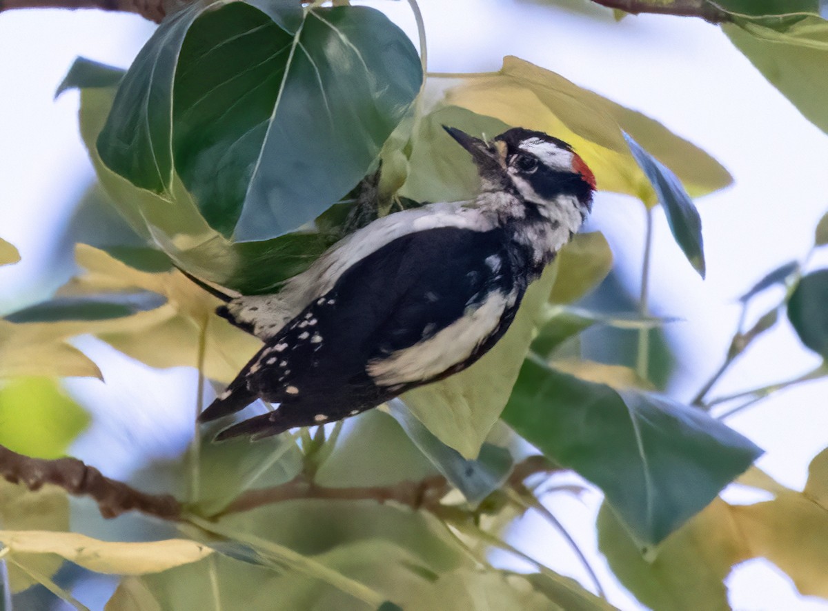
<question>Relative to the camera, is the brown branch located at x=393, y=492 farther off than the yellow leaf located at x=588, y=128? (yes/no)</question>
<answer>yes</answer>
<question>What's the depth of the downy woodpecker in this frame? [meters]</question>
<answer>0.319 m.</answer>
<question>What depth does the camera see pixel x=227, y=343 at? [meters]</question>
<answer>That's 0.358 m.</answer>
<question>I'd like the distance from the camera to pixel x=125, y=114. [meters]</question>
<answer>The camera is 0.305 m from pixel x=125, y=114.</answer>
<question>What is the depth value of pixel x=400, y=278? [meters]</question>
<answer>Looks like 0.320 m.</answer>
